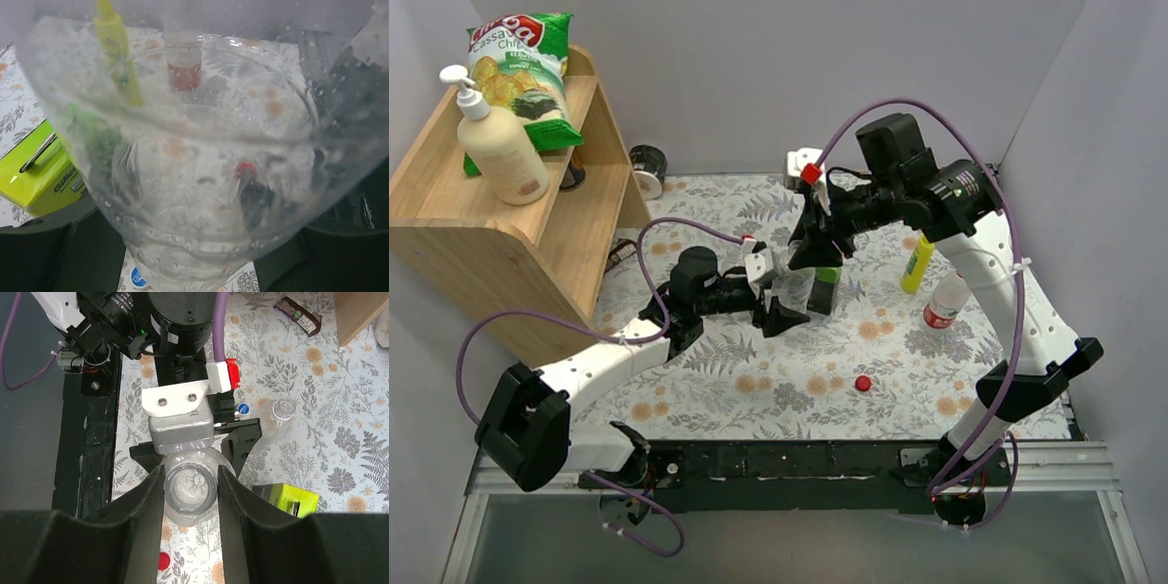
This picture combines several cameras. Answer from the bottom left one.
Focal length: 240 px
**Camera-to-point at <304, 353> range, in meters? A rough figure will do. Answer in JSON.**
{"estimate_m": 0.58}

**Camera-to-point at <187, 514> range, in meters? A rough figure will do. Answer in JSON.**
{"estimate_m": 0.13}

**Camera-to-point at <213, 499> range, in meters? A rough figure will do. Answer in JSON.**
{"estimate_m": 0.13}

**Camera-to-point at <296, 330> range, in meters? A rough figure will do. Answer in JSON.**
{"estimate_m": 0.59}

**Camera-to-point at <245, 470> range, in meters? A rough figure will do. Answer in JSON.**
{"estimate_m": 0.52}

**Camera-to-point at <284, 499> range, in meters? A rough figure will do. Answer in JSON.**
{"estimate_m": 0.33}

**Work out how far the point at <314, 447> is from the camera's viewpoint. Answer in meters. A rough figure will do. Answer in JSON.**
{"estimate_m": 0.53}

